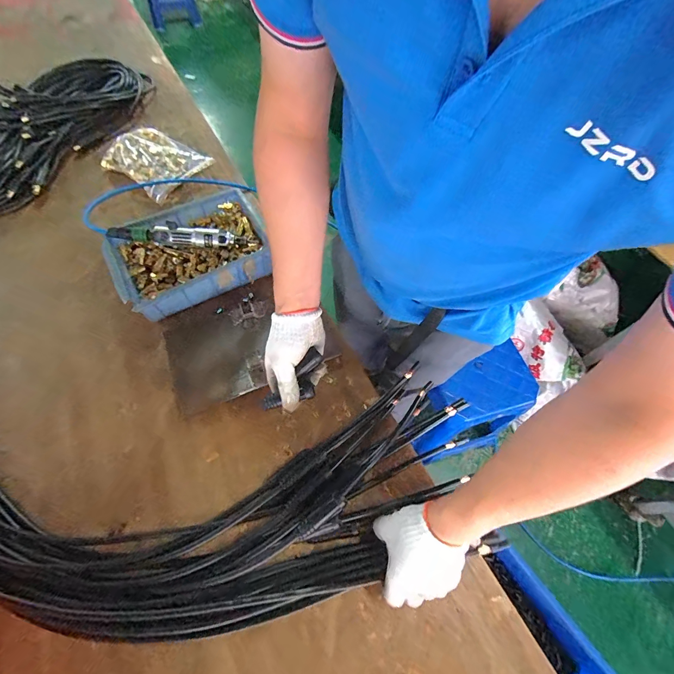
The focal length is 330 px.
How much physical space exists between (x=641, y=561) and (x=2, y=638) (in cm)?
171.9

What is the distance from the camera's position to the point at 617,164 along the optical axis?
0.179 metres

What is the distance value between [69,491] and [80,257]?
0.482m

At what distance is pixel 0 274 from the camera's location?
719mm

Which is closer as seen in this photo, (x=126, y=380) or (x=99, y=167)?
(x=126, y=380)

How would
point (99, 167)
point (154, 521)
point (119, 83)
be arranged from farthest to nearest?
point (119, 83) → point (99, 167) → point (154, 521)

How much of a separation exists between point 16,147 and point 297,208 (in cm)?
91.6

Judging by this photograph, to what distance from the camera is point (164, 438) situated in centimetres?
56.2

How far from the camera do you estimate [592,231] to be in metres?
0.222

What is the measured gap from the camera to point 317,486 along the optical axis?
0.494 metres

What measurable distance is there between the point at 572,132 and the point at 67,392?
0.748m

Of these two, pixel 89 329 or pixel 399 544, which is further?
pixel 89 329

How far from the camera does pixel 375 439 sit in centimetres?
56.3

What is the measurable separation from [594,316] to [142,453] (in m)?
1.647

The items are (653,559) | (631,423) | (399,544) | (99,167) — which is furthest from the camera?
(653,559)

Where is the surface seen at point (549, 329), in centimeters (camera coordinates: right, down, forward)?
(74.9, -2.8, 118.1)

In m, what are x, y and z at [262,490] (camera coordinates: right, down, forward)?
(-0.116, 0.239, 0.521)

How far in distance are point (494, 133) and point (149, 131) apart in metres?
0.967

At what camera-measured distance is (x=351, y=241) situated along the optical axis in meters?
0.524

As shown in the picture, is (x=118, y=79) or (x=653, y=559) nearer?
(x=118, y=79)

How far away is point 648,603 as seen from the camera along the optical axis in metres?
1.141

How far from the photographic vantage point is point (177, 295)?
628 mm

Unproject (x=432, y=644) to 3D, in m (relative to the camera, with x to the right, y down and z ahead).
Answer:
(0.127, 0.410, 0.446)
